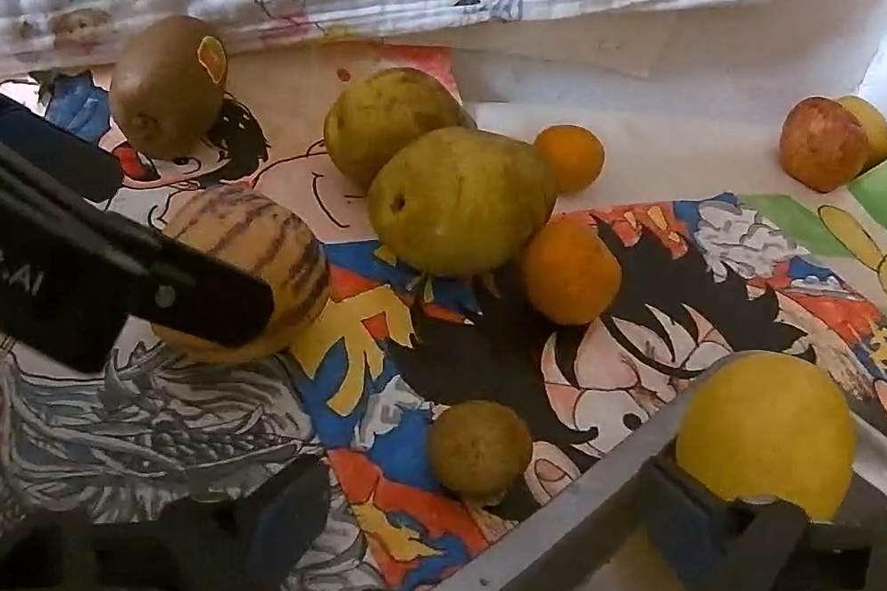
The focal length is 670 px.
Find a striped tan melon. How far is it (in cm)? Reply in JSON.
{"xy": [227, 221], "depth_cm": 17.1}
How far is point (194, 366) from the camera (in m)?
0.188
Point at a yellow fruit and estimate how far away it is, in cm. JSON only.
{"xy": [767, 427], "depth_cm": 17.0}
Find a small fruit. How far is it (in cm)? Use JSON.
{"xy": [568, 270], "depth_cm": 23.1}
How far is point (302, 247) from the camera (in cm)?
18.0
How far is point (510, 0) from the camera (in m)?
0.311
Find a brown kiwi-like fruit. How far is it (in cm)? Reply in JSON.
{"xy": [167, 80], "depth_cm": 23.5}
